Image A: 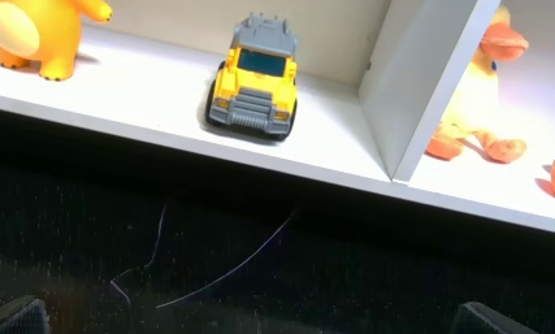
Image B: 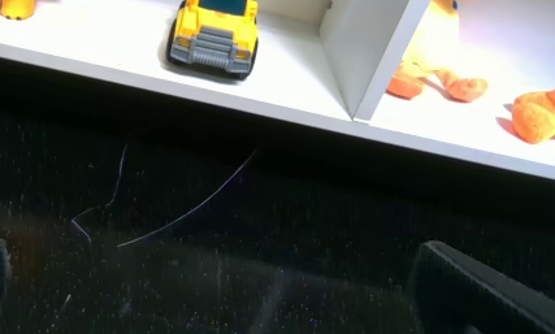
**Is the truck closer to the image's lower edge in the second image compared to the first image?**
no

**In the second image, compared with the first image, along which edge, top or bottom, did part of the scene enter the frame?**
bottom

